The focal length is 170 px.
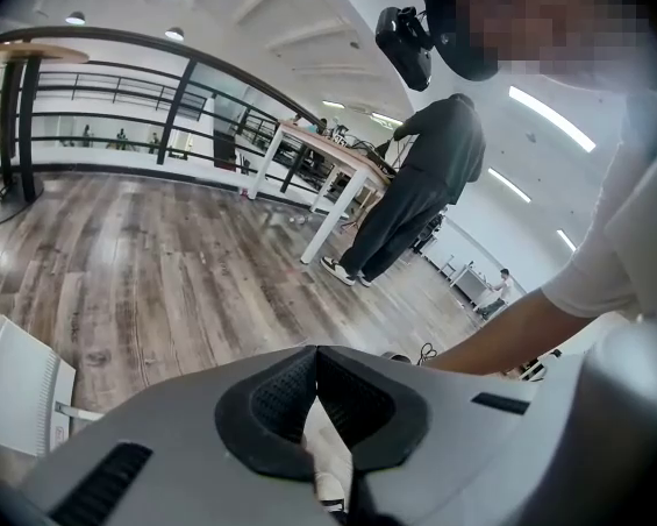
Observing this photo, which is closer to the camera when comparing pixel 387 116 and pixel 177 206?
pixel 177 206

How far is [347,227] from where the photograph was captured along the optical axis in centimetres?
260.4

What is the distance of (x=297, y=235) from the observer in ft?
4.813

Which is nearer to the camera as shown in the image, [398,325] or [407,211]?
[407,211]

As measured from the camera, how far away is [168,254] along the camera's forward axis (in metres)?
0.597

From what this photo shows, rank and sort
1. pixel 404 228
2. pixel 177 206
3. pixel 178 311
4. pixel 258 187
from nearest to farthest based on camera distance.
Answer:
1. pixel 178 311
2. pixel 177 206
3. pixel 404 228
4. pixel 258 187

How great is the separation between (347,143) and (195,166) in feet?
4.288

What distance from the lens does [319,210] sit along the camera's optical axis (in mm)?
2428

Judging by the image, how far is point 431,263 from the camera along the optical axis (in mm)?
5271

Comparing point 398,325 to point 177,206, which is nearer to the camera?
point 177,206

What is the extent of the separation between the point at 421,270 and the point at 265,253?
3459 mm

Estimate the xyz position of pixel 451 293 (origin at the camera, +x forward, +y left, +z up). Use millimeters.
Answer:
(3772, -2958, -741)

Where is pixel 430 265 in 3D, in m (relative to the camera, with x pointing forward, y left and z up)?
(5.012, -3.121, -0.096)

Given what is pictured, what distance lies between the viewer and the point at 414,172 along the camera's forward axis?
40.06 inches

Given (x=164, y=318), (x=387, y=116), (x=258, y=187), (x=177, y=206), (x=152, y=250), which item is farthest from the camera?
(x=387, y=116)

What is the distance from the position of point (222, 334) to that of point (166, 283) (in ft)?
0.984

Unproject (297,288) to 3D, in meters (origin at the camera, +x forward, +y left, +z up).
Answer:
(0.954, 0.173, -0.139)

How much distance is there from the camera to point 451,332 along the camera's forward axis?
6.120ft

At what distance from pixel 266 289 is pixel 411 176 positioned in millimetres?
1104

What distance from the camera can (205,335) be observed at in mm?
484

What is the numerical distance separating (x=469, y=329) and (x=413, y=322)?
196.2 cm

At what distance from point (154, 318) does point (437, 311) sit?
268.2 centimetres

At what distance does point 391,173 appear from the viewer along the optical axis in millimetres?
1185
